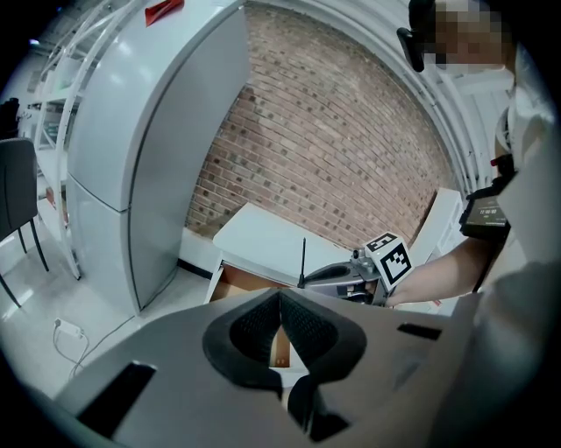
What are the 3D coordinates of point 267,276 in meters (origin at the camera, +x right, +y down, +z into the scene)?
(-0.048, 0.190, 0.458)

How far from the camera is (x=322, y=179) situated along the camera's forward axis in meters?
0.90

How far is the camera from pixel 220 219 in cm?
91.7

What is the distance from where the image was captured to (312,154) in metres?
0.83

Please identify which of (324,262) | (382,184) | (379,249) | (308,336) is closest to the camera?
(308,336)

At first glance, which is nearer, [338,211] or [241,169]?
[241,169]

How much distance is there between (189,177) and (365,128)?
50.30 inches

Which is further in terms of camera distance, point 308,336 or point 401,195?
point 401,195

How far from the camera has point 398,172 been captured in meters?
0.94

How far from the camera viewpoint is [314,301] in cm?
7.9

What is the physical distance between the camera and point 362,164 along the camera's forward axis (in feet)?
2.91

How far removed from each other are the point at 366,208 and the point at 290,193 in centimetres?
68.2

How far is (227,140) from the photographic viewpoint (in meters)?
0.74

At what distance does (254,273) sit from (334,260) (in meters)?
0.47

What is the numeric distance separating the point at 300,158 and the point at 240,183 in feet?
1.43

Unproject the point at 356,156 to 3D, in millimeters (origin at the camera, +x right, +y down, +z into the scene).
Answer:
(573, -524, 862)

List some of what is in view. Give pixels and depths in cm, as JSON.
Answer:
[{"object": "white desk", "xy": [262, 234], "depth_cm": 53.7}]

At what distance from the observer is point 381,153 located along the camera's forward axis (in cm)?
86.8
